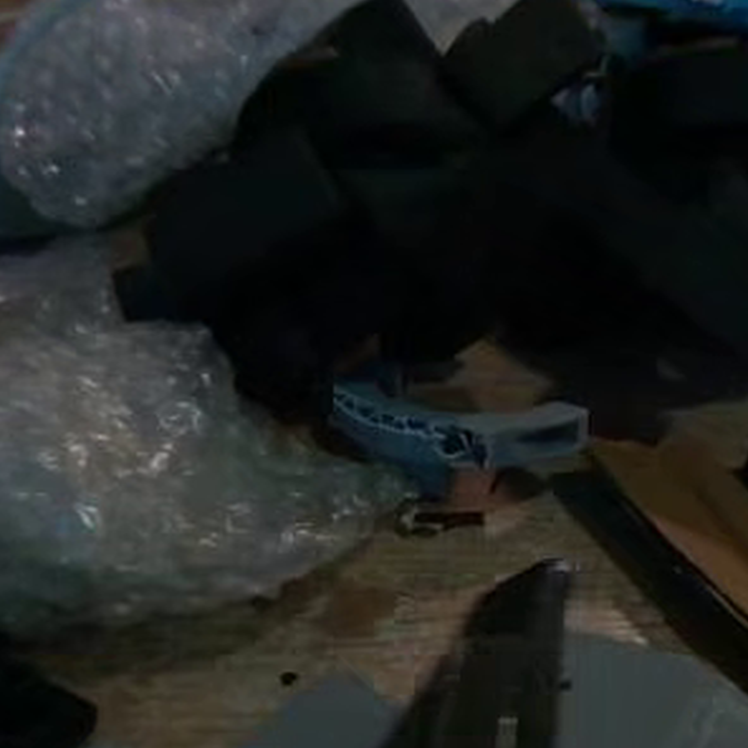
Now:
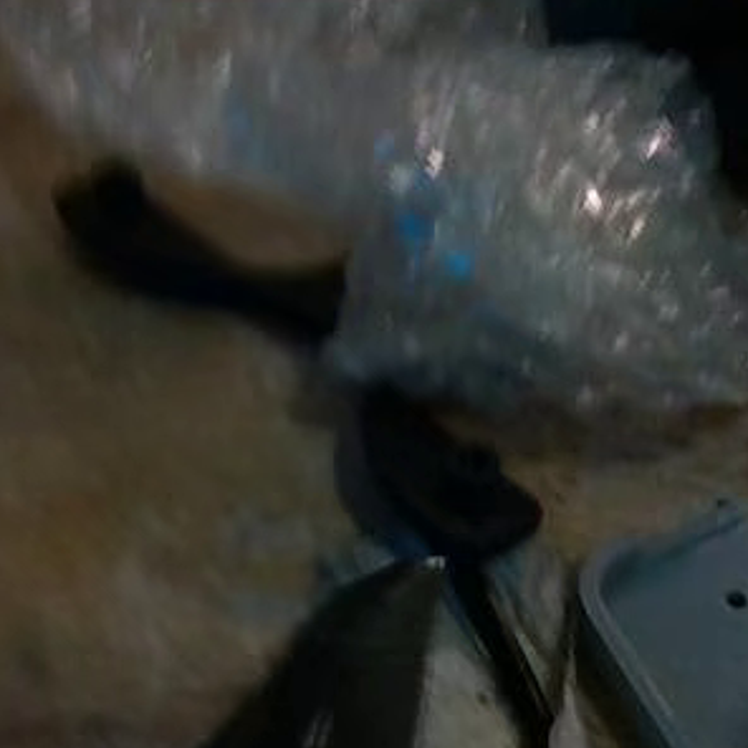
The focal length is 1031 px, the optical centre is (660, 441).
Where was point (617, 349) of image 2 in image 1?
[138, 567]
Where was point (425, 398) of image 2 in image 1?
out of view
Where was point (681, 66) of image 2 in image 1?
[198, 334]
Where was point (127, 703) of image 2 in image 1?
out of view
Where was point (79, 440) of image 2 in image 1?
out of view
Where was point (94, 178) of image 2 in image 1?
out of view
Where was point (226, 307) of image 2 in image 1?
out of view
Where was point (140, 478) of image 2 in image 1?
out of view
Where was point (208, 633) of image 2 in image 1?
out of view
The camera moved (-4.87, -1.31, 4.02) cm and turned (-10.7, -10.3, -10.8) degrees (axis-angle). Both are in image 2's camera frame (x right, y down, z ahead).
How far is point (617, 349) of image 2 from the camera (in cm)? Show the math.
Match in image 1: (138, 567)
Lens distortion: small
With the camera's turn undone = (138, 567) rotated by (10.7, 10.3, 10.8) degrees = (356, 296)
Parallax in x = 356 - 617 = -261 px
Pixels from centre = 356 - 660 = -304 px
Depth = (focal length · move right - pixels from centre · move ahead) / parallax = (1031 · (-4.87) - (-304) · 4.02) / (-261) = (-5020.97 - (-1222.08)) / (-261) = -3798.89 / (-261) = 14.6 cm
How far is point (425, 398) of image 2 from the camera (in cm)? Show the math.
Match in image 1: out of view, so can't triangulate
Depth by eye ≈ 14.8 cm
